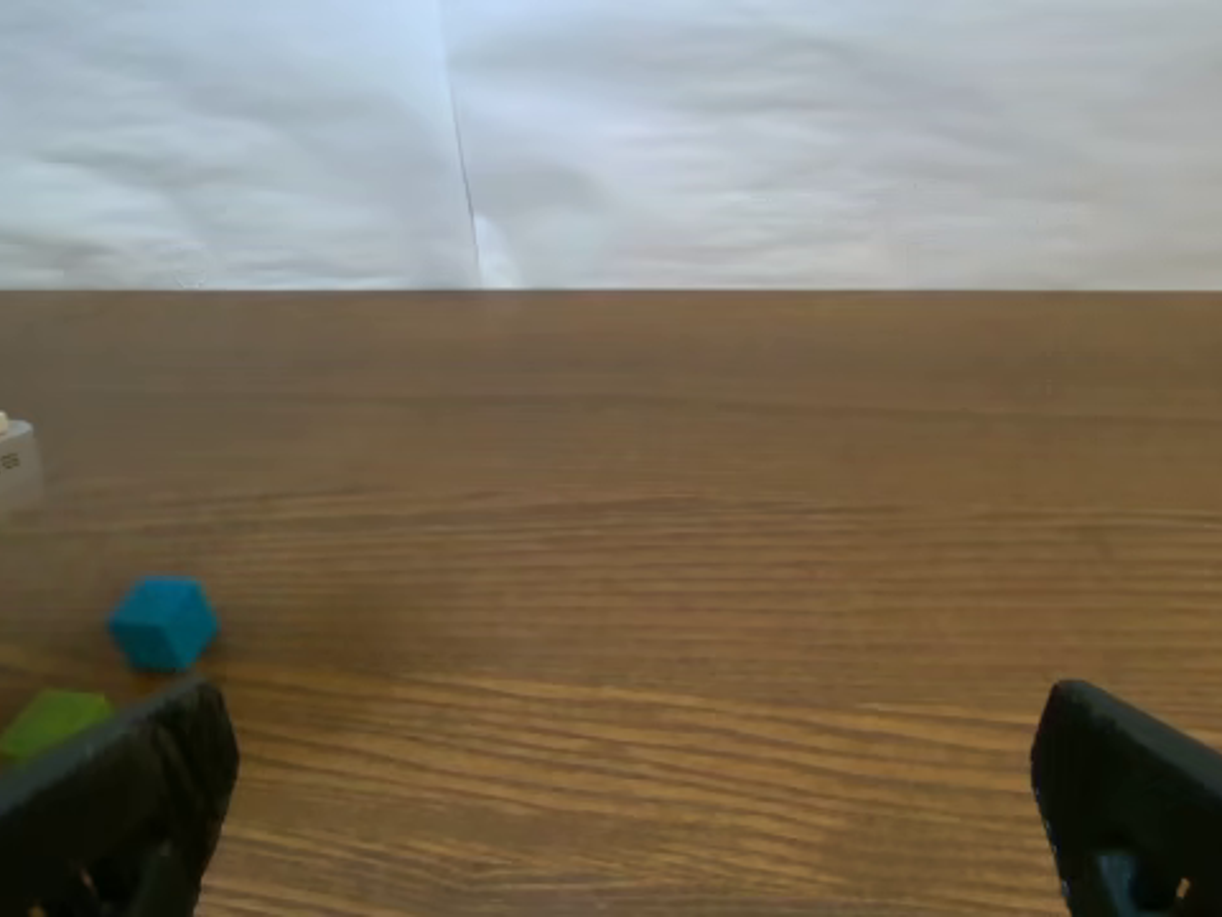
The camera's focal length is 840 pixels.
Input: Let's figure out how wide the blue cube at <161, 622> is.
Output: 4 centimeters
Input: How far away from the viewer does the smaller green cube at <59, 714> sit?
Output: 29 centimeters
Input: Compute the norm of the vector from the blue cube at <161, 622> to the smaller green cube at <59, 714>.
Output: 5 centimeters
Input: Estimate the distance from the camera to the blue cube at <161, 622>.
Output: 33 centimeters
